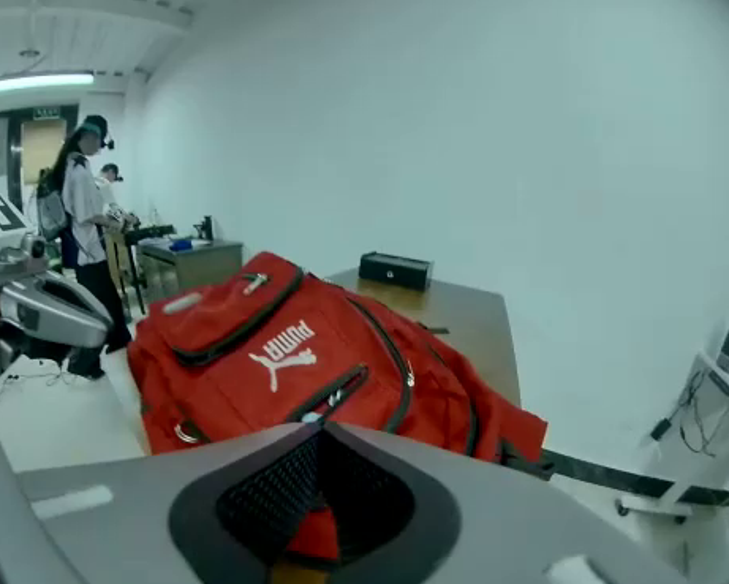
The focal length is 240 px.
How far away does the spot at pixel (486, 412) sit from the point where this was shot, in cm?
22.9 cm
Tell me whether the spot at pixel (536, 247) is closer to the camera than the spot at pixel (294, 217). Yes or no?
yes
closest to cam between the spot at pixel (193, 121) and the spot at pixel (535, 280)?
the spot at pixel (535, 280)
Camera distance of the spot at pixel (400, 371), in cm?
29.0 cm
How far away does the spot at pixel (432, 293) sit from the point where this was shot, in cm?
79.6 cm
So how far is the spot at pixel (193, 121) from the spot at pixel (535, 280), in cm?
257.1 cm
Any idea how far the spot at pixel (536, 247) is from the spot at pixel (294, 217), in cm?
112.5 cm
